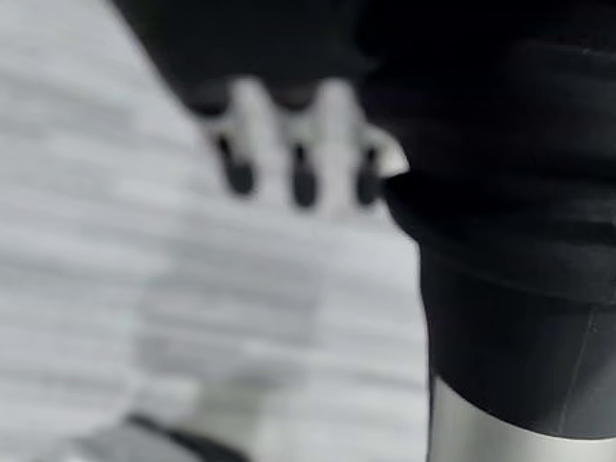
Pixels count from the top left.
distance from camera to the point at (157, 247)?
a) 117.9 cm
b) 64.0 cm
c) 217.0 cm
d) 34.8 cm
Answer:
b
Would you say the point at (488, 333) or the point at (197, 297) is farther from the camera?
a) the point at (197, 297)
b) the point at (488, 333)
Answer:
a
Say the depth of the point at (496, 417).
a) 10.0 cm
b) 17.6 cm
Answer:
a
What distance separates the point at (157, 247) from the point at (507, 337)?
a) 60.3 cm
b) 120.3 cm
Answer:
a
